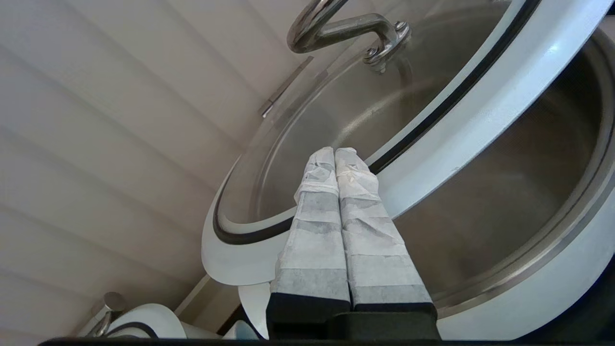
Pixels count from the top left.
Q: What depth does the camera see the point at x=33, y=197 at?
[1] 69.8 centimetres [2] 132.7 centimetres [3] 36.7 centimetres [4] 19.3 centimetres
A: 3
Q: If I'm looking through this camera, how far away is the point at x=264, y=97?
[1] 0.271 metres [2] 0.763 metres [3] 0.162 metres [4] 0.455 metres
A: 4
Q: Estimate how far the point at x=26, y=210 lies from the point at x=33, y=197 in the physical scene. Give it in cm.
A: 1.8 centimetres
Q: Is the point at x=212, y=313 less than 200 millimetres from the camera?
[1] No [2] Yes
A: 1
